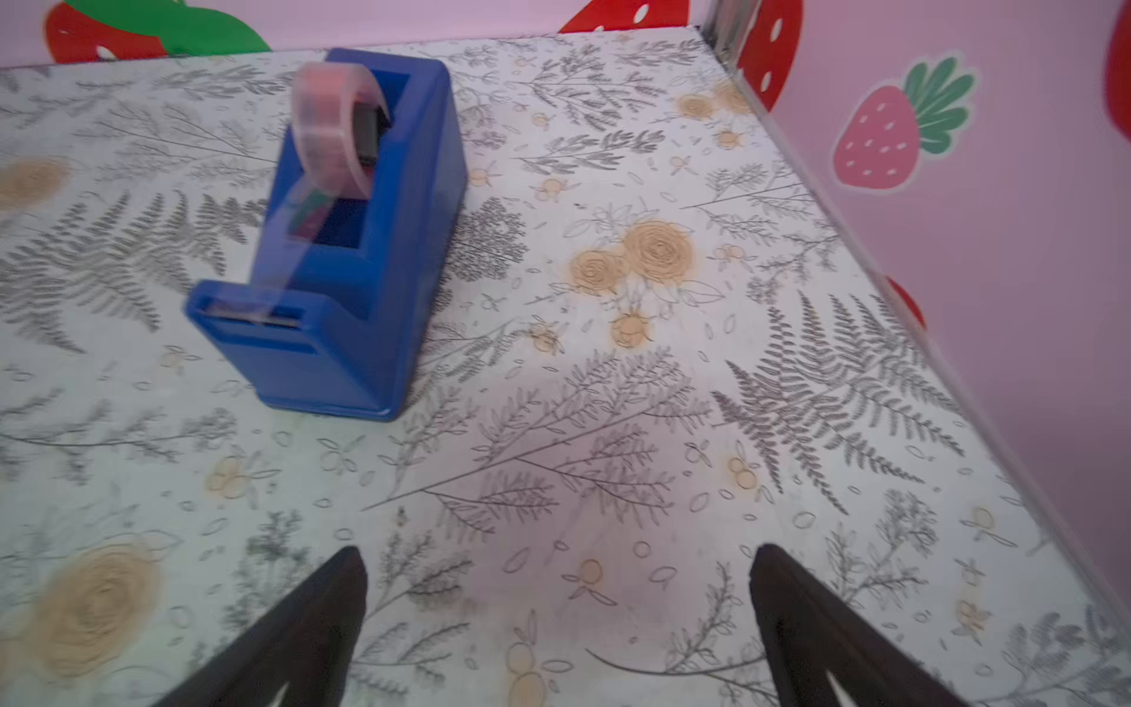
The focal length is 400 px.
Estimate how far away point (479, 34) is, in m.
0.346
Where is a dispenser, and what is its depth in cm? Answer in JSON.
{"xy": [360, 245], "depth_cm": 15.7}
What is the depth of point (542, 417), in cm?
18.9
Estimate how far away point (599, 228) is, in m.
0.243
